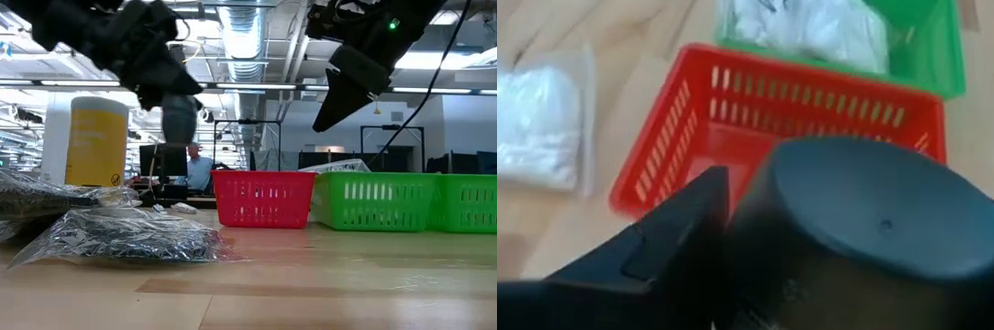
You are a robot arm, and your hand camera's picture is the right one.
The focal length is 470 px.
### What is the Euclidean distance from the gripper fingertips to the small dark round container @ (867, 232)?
4.3cm

